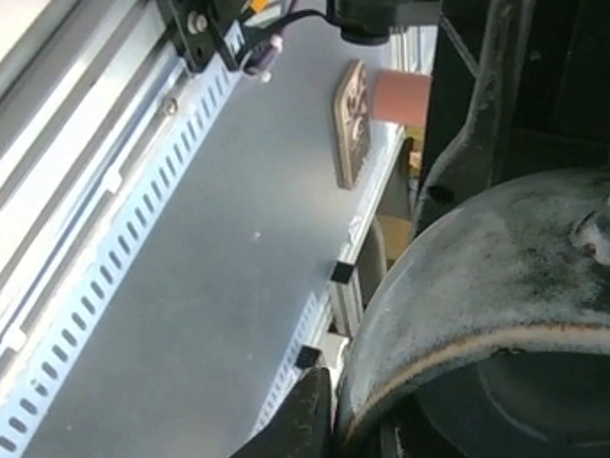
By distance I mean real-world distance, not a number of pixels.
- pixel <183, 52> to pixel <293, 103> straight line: 0.210 m
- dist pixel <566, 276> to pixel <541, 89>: 0.108 m
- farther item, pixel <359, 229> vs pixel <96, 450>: pixel <359, 229>
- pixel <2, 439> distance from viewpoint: 0.367 m
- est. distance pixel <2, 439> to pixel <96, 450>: 0.097 m
